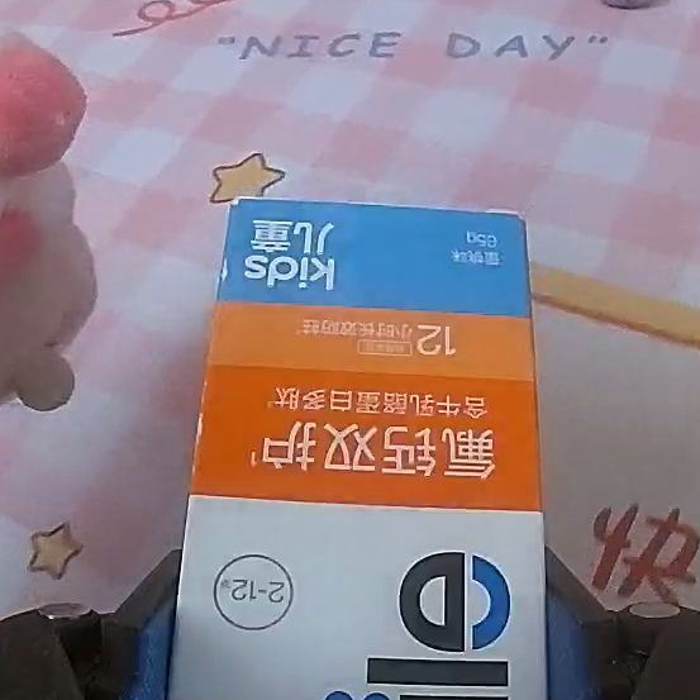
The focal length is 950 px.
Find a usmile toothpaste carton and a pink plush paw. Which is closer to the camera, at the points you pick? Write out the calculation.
Usmile toothpaste carton: pixel (360, 618), depth ≈ 11.8 cm
Pink plush paw: pixel (22, 109), depth ≈ 14.8 cm
Depths: 11.8 < 14.8
Closer to the camera: usmile toothpaste carton
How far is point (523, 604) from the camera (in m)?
0.12
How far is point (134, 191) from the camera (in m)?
0.34
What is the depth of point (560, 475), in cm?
24.3
